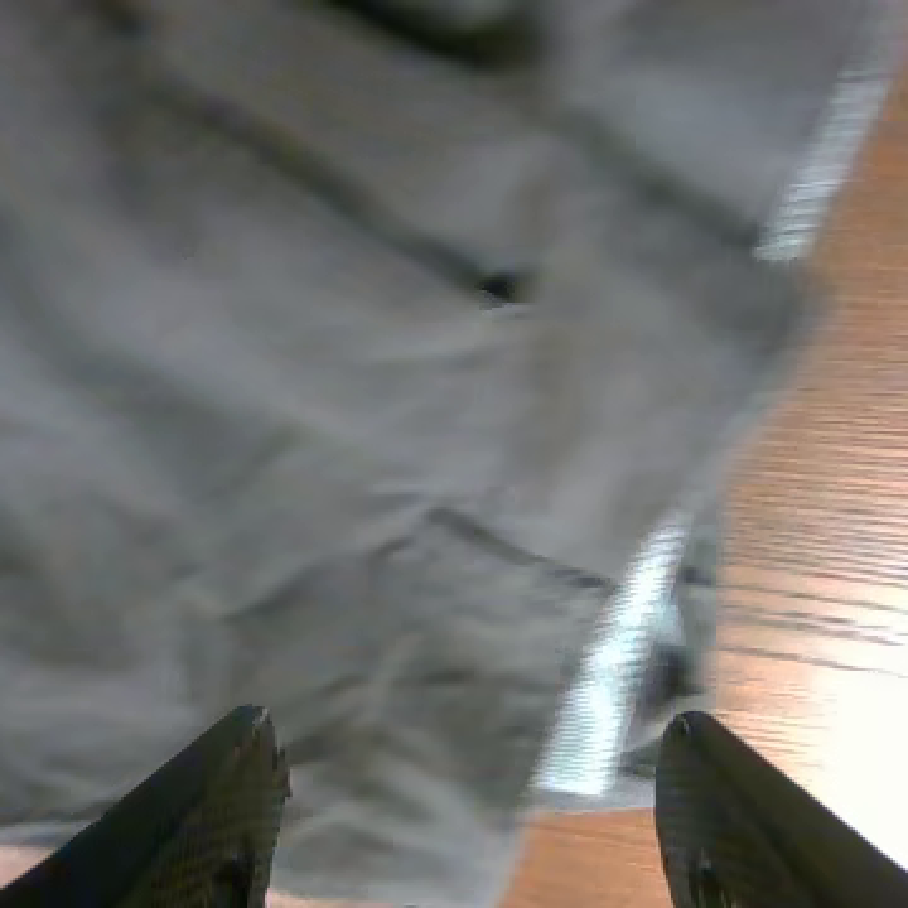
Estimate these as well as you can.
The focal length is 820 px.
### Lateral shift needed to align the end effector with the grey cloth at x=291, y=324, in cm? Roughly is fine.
left by 4 centimetres

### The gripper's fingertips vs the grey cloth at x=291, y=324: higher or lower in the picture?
lower

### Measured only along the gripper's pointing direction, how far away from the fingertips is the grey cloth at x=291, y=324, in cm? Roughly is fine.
9 centimetres

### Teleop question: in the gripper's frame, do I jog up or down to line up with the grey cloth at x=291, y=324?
up

